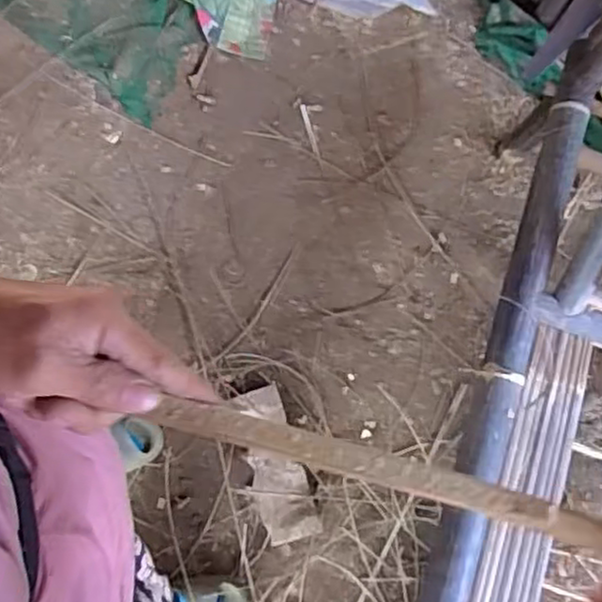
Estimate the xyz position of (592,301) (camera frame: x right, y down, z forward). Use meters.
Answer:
(0.491, -0.001, 1.198)

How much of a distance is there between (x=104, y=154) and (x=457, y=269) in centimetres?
80.7

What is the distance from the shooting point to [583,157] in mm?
1549

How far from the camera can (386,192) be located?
1.542m

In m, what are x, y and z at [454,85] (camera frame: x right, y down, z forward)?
(0.363, -0.511, 1.633)

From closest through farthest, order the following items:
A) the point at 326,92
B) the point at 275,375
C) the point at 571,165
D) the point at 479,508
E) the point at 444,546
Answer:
the point at 479,508
the point at 444,546
the point at 571,165
the point at 275,375
the point at 326,92

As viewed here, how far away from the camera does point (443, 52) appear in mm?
1635

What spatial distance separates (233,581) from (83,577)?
872 mm

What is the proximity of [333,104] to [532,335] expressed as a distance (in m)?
0.712

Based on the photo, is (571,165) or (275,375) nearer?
(571,165)

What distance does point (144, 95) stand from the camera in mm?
1505

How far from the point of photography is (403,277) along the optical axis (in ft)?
4.971

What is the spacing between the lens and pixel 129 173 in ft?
4.834

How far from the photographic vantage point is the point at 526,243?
1.229m

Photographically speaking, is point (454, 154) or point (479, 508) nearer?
point (479, 508)

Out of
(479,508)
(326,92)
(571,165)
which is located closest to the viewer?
(479,508)

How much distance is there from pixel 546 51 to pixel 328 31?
50.6 centimetres

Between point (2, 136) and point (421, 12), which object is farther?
point (421, 12)

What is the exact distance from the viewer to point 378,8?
1.578 meters

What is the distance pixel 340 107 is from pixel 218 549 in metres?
0.974

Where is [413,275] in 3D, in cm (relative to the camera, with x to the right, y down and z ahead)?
(24.3, -5.8, 152.0)

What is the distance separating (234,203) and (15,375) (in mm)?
1183

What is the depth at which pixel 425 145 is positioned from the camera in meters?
1.576
